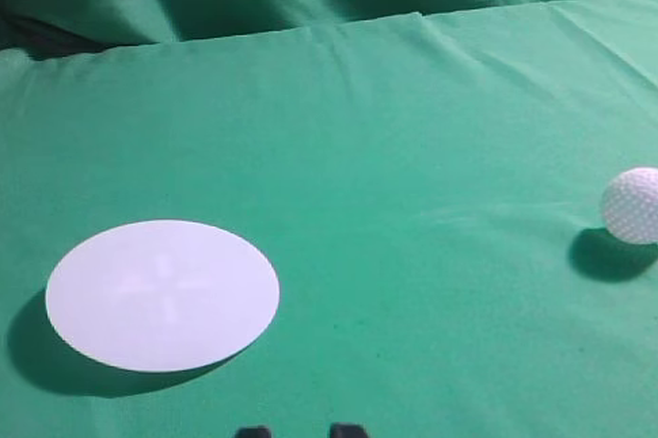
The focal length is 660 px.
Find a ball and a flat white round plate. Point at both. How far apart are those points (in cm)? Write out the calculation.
Ball: pixel (645, 206), depth: about 32.2 cm
Flat white round plate: pixel (162, 296), depth: about 31.7 cm
Gap in the image plane: about 23.5 cm
Depth gap = 32.2 - 31.7 = 0.5 cm
Straight-line distance = sqrt(gap in the image plane^2 + depth gap^2) = sqrt(23.5^2 + 0.5^2) = 23.5 cm
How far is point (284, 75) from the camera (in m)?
0.507
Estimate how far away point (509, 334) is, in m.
0.297
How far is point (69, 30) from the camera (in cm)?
54.7
